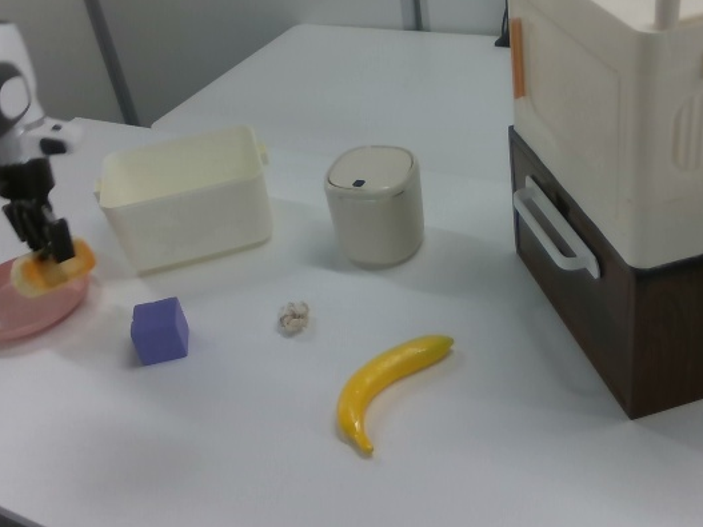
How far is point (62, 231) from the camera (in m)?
1.10
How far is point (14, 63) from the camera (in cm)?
100.9
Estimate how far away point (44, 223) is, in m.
1.11
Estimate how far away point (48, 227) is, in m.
1.08
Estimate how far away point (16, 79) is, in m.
0.98
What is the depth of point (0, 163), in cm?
106.5
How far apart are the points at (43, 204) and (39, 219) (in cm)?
2.2
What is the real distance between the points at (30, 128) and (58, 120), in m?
0.05
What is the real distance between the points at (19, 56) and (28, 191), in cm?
17.8
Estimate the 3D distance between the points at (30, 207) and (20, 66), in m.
0.20
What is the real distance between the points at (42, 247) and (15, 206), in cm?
6.9
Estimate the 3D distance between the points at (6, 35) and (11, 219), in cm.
28.3
